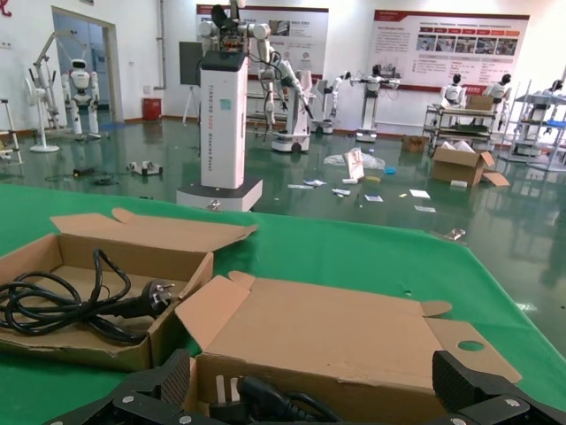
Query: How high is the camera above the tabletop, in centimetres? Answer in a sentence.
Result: It's 26.9 cm up.
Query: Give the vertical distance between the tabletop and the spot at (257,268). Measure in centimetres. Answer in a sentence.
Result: It's 0.0 cm up.
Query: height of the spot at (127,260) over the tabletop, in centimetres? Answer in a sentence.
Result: It's 2.0 cm up.
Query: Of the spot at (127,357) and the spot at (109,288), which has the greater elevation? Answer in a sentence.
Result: The spot at (127,357) is higher.
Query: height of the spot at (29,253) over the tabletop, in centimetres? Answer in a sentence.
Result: Its height is 4.1 cm.
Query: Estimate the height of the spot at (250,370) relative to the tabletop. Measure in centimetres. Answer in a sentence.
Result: It's 4.4 cm up.
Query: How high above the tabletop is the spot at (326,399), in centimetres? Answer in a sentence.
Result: It's 3.1 cm up.
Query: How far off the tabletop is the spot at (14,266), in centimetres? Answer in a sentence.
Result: It's 3.5 cm up.
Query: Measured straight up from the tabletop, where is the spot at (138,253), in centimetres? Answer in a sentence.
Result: It's 3.2 cm up.
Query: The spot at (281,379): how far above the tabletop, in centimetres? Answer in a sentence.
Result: It's 4.1 cm up.
